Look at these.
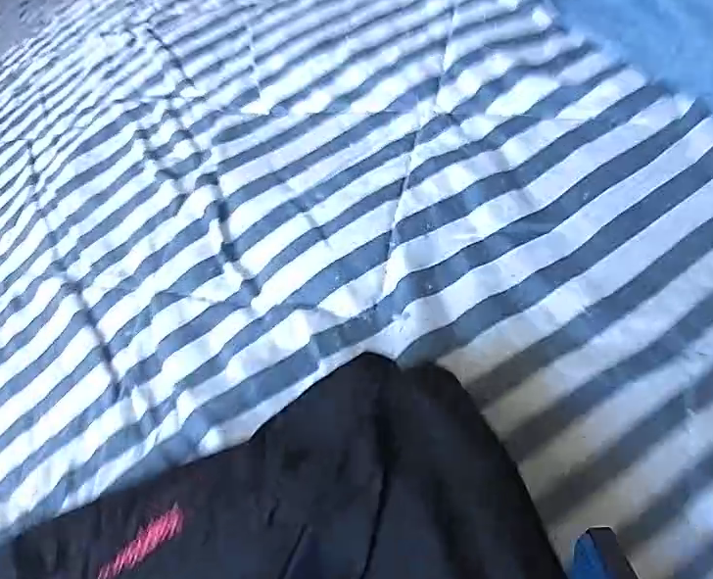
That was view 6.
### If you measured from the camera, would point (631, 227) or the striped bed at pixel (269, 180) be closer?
Going with point (631, 227).

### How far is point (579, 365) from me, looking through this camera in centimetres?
Roughly 21.6 centimeters from the viewpoint.

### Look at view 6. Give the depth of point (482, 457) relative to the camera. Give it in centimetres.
Roughly 19.4 centimeters from the viewpoint.

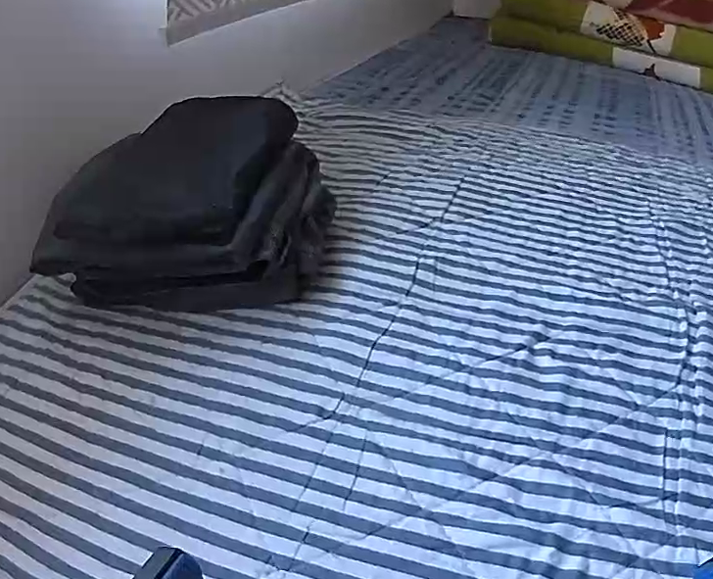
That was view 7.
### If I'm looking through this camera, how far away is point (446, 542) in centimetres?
Maybe 38.7 centimeters.

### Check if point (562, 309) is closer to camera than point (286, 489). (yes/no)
no

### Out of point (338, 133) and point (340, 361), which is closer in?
I'd say point (340, 361).

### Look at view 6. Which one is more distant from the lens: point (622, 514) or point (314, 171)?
The more distant is point (314, 171).

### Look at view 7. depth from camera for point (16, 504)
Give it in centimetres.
Its depth is about 42.8 centimeters.

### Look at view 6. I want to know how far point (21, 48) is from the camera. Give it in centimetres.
Point (21, 48) sits about 53.1 centimeters away.

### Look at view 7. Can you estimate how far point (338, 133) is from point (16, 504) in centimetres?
Best guess: 79.7 centimeters.

